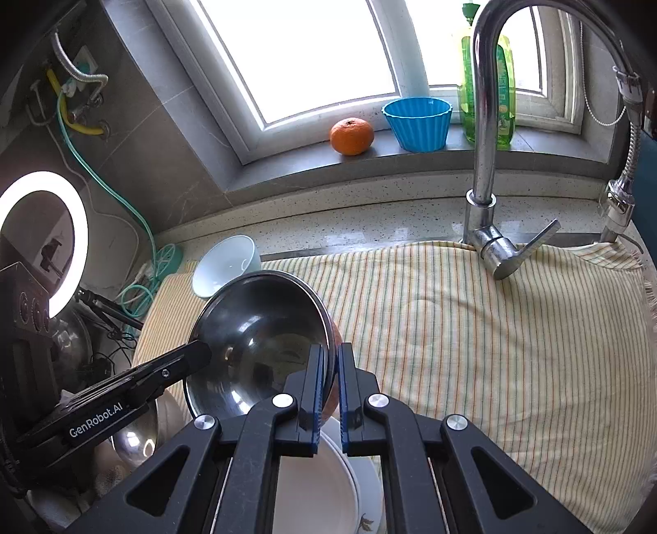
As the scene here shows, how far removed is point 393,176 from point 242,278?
0.327m

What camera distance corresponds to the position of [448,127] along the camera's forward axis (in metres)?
0.300

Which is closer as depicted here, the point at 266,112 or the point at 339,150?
the point at 339,150

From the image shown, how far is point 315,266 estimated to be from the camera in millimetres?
348

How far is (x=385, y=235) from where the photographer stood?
381 millimetres

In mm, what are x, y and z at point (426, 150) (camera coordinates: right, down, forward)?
(150, -209, 332)

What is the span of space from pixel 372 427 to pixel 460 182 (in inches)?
16.12

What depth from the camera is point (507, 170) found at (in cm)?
31.6

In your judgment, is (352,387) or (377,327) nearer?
(352,387)

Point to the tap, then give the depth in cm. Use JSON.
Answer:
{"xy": [489, 136], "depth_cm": 16.3}

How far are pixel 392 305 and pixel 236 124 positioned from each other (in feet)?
1.591

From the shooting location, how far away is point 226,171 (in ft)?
1.547

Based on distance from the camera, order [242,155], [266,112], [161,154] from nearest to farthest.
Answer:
1. [161,154]
2. [266,112]
3. [242,155]

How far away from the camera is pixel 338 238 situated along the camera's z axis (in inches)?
16.14

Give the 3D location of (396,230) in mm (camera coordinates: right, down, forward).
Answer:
(104, -86, 382)

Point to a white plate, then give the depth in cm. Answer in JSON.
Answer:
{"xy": [320, 493], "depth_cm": 15.5}

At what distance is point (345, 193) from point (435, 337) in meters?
0.290

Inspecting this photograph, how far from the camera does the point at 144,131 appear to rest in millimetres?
325

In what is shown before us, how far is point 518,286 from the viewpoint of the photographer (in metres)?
0.232
